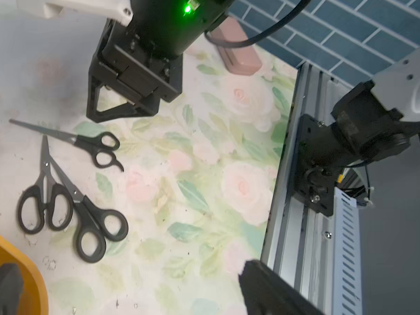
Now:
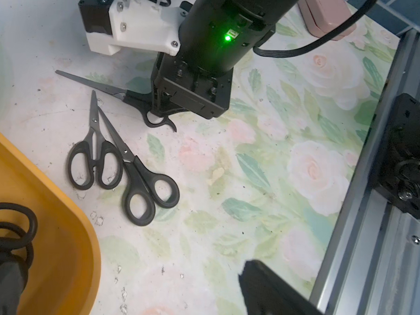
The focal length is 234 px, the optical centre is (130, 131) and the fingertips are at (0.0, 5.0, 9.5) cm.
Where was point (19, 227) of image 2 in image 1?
out of view
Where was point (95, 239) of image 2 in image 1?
[42, 284]
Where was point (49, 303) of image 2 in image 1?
out of view
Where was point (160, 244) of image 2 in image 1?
[113, 277]
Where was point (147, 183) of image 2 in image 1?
[97, 220]
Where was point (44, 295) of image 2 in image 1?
out of view
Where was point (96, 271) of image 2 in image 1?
out of view
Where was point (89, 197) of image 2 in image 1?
[40, 242]
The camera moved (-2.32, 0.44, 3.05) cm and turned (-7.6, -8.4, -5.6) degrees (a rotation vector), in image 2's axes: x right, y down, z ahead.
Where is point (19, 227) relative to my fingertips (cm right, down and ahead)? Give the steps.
In image 1: out of view, so can't triangulate
Depth by eye ≈ 21.2 cm
Right of the camera ≈ -10.0 cm
Down from the camera ≈ 8.1 cm
From the fingertips = (right, down, depth) - fingertips = (-10.0, 8.1, 21.2) - (0.0, 5.0, 9.5) = (-10.0, 3.1, 11.7) cm
Between the fingers? no
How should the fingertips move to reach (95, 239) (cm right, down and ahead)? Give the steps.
In image 1: (42, 284)
Lens distortion: small
With the camera's turn undone = (42, 284) rotated by (7.6, 8.4, 5.6) degrees = (73, 231)
Shift in x = 73 - 95 = -22 px
Pixels from centre = 73 - 130 = -57 px
Depth = (focal length × move right - pixels from centre × move ahead) / shift = (234 × (-2.32) - (-57) × 3.05) / (-22) = (-542.88 - (-173.85)) / (-22) = -369.03 / (-22) = 16.8 cm
Right of the camera ≈ -2.5 cm
Down from the camera ≈ 7.2 cm
From the fingertips = (right, down, depth) - fingertips = (-2.5, 7.2, 16.8) - (0.0, 5.0, 9.5) = (-2.5, 2.2, 7.3) cm
Between the fingers? no
